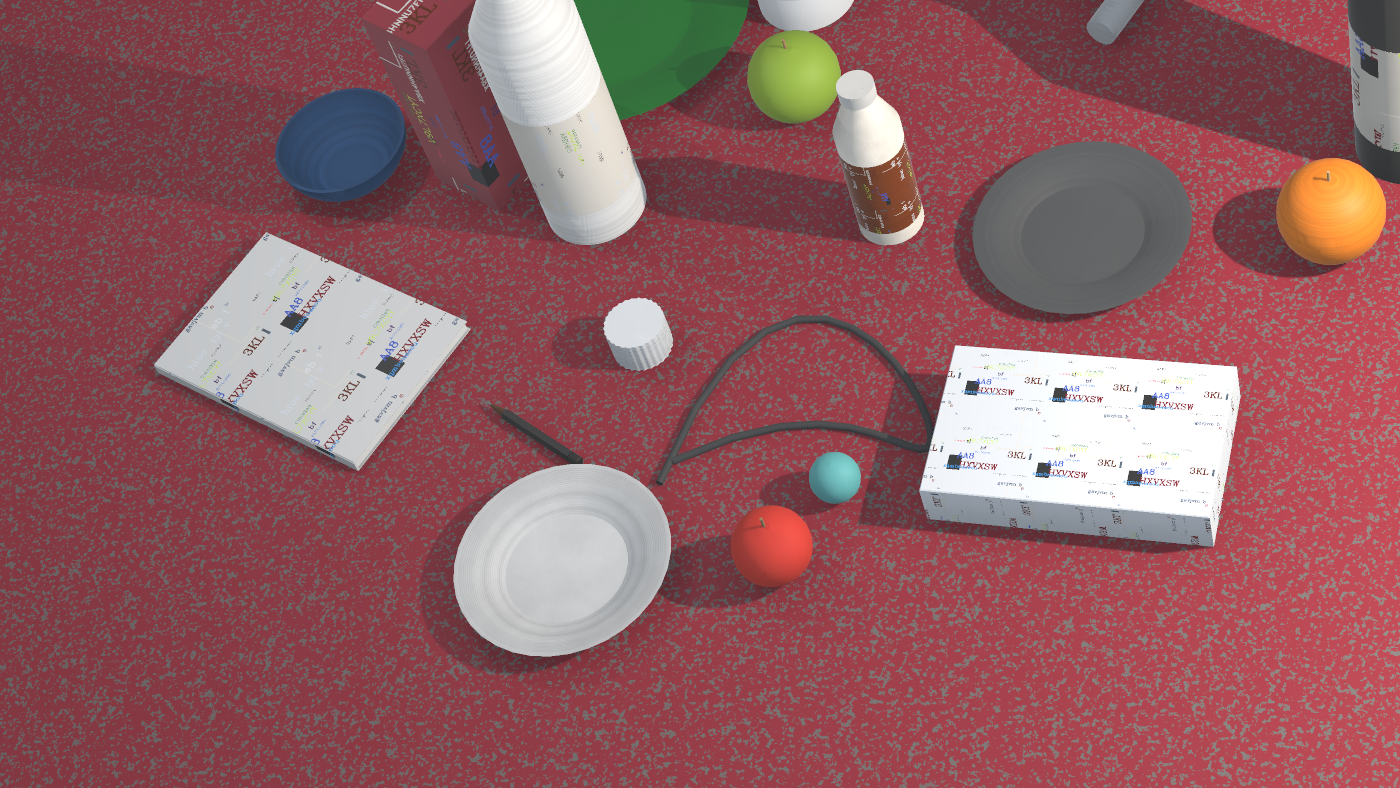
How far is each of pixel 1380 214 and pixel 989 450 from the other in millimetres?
353

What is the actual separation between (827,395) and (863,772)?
337 millimetres

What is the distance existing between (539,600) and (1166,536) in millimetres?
481

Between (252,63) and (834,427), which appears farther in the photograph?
(252,63)

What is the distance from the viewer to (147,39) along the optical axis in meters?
2.587

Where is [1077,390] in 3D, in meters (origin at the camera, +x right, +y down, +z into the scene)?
(0.285, -0.003, 2.066)

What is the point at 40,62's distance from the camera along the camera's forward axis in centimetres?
260.3

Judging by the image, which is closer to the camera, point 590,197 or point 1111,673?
point 1111,673

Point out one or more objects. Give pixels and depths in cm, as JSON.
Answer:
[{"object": "book", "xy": [312, 349], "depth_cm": 230.2}]

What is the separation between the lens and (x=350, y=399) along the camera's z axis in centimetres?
226.2

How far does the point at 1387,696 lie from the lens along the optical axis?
1.909 m

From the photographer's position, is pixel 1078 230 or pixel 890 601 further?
pixel 1078 230

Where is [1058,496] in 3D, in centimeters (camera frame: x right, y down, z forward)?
(26.4, 7.6, 201.6)

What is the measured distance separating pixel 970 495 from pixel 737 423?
0.226 meters

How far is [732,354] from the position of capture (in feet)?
7.236

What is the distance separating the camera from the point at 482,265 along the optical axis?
2.329 meters

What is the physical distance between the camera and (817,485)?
2084 millimetres

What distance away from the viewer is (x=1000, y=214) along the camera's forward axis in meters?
2.219
